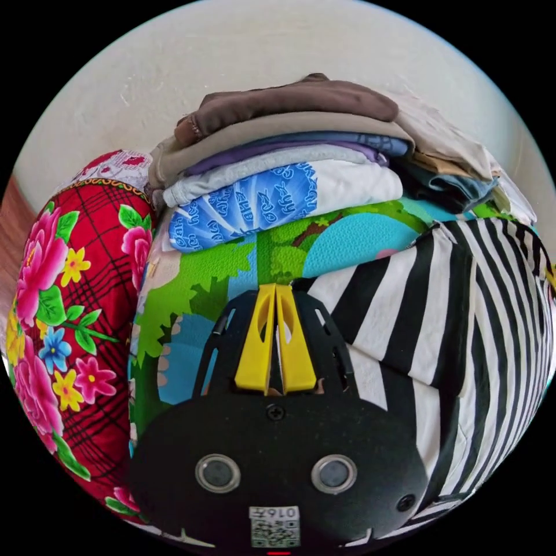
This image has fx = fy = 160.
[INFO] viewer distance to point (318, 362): 6.7 centimetres
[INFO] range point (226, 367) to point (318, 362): 4.1 centimetres
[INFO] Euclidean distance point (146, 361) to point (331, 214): 37.4 centimetres
